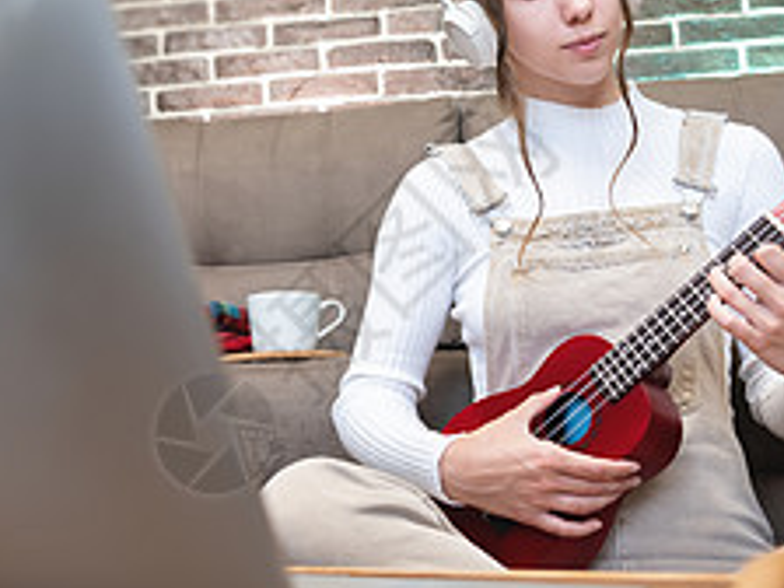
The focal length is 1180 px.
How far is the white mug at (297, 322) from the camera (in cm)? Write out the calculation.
Opposite edges: (247, 316), (347, 316)
Physical span ≈ 14.7 cm
Span in pixels = 347 − 247 = 100 px
Distance = focal length × physical span ÷ span in pixels = 1180 × 14.7 ÷ 100 = 173.5 cm
